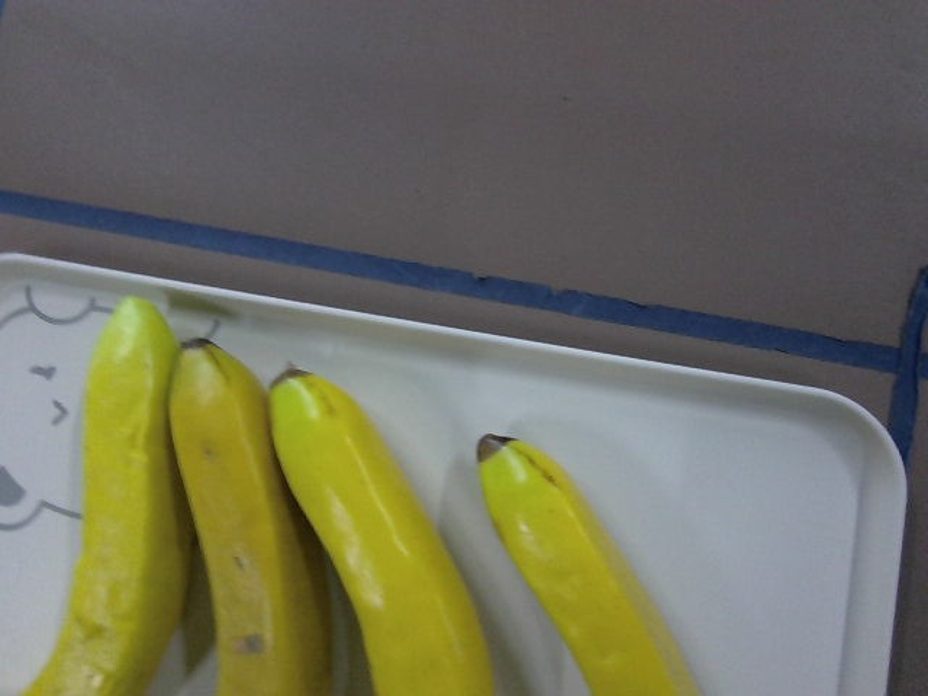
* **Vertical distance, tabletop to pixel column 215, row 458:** 1.5 inches
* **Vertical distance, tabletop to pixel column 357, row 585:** 1.6 inches
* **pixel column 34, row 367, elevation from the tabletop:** 0.0 inches
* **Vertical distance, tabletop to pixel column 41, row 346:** 0.0 inches
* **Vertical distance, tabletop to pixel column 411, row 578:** 1.6 inches
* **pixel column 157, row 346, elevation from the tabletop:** 1.3 inches
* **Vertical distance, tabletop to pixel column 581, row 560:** 1.6 inches
